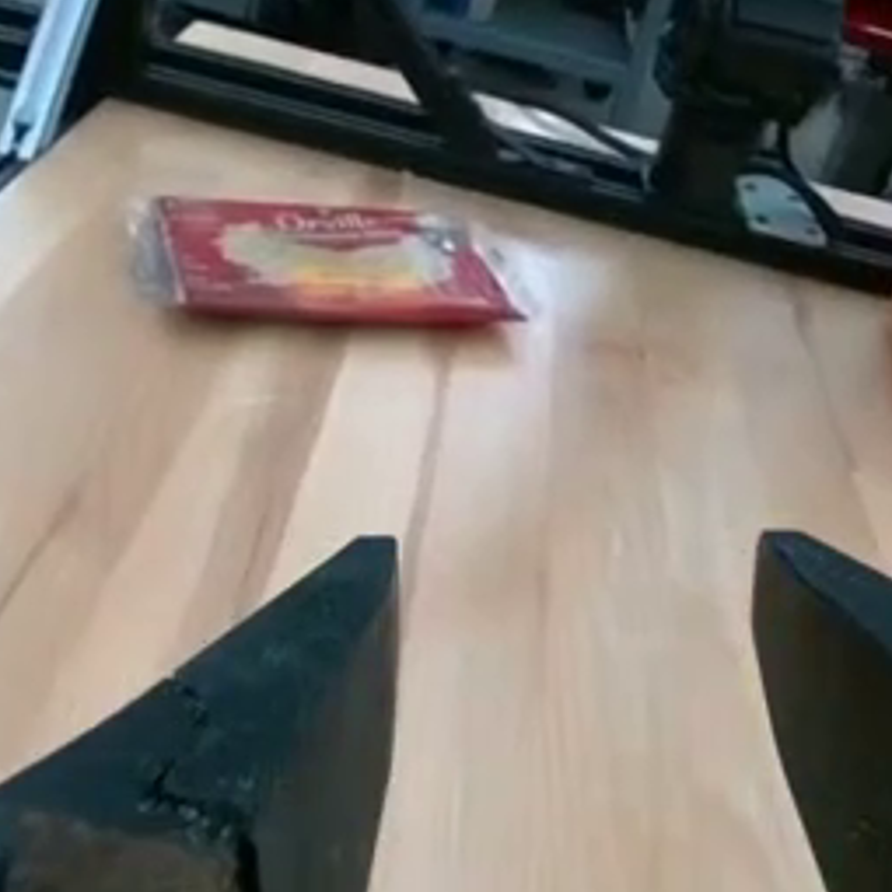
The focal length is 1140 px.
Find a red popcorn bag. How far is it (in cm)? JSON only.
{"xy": [369, 267], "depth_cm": 52.1}
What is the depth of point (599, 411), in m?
0.497
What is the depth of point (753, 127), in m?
0.655
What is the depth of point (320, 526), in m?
0.389
